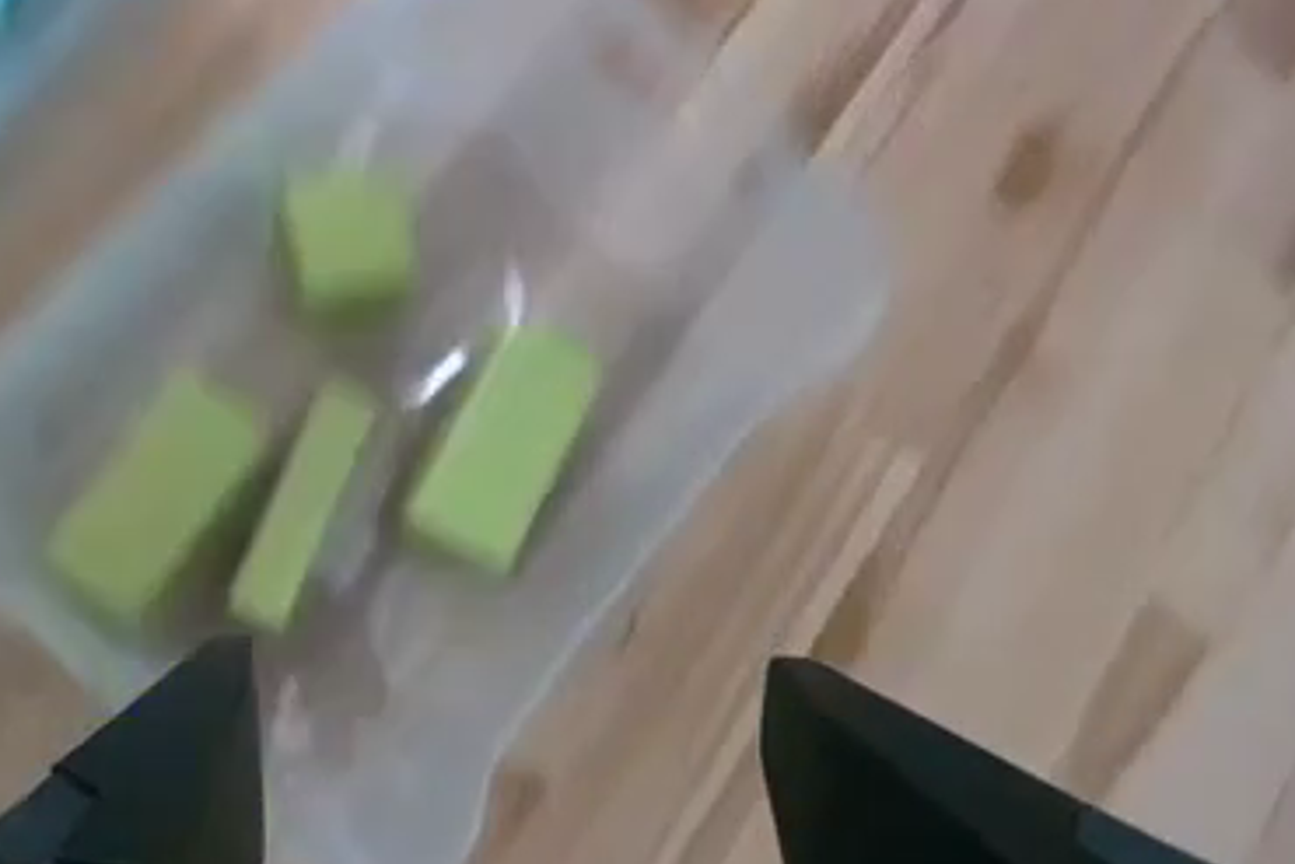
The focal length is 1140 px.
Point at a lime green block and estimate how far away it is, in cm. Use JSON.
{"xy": [519, 421], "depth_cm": 29.7}
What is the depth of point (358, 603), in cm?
31.8
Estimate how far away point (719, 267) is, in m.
0.353
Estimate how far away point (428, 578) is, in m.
0.324
